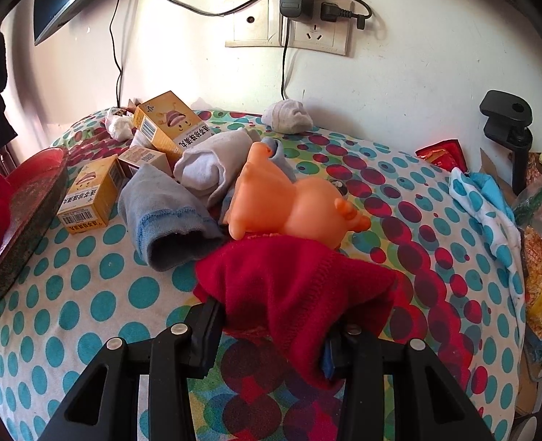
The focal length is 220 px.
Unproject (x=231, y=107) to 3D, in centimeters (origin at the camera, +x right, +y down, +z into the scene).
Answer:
(-6.5, -19.3, 34.1)

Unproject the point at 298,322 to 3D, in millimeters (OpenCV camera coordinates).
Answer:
(10, 37, 76)

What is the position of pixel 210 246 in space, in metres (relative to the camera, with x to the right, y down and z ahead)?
(-0.041, 0.017, 0.147)

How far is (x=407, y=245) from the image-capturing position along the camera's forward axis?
0.530 feet

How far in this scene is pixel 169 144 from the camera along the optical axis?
0.641 feet

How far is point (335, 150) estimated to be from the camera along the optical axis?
10.11 inches

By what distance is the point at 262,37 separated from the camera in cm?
22.9

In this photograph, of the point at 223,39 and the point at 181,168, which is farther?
the point at 223,39

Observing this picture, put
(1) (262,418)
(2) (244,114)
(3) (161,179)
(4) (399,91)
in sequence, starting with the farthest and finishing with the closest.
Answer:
1. (2) (244,114)
2. (4) (399,91)
3. (3) (161,179)
4. (1) (262,418)

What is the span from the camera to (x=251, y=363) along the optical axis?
0.338ft

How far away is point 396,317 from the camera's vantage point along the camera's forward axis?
120 millimetres

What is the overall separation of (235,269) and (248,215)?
0.030m

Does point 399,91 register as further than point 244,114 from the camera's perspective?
No

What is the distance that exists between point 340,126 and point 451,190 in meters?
0.181

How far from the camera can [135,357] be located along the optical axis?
5.8cm

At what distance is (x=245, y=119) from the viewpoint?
12.35 inches

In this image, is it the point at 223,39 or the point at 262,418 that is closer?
the point at 262,418

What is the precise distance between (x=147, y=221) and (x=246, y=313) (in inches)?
3.02

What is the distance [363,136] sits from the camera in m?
0.293

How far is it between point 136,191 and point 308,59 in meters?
0.266

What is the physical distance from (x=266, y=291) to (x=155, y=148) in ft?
0.673

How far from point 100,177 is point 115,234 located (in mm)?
63

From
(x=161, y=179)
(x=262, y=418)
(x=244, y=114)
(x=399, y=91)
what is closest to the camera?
(x=262, y=418)
